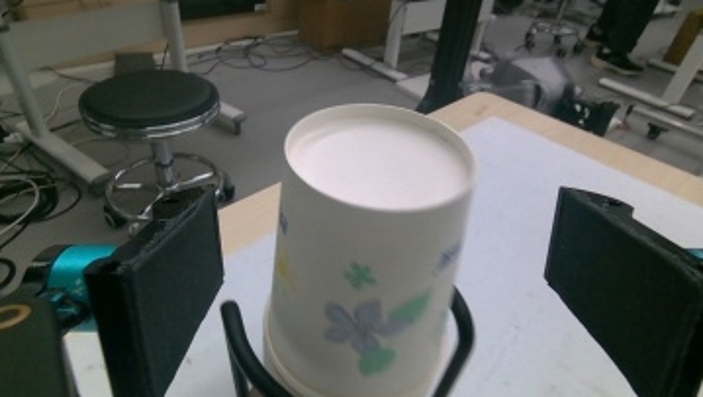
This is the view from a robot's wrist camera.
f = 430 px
Which is the closer of the two, the surface at (629, 36) or the top cup @ (373, 264)?
The top cup @ (373, 264) is the nearer one.
How much distance separates the camera from the surface at (335, 266)? [cm]
Approximately 11.1 cm.
I'd like the distance from the camera to the surface at (643, 85). [cm]
253.2 cm or so.
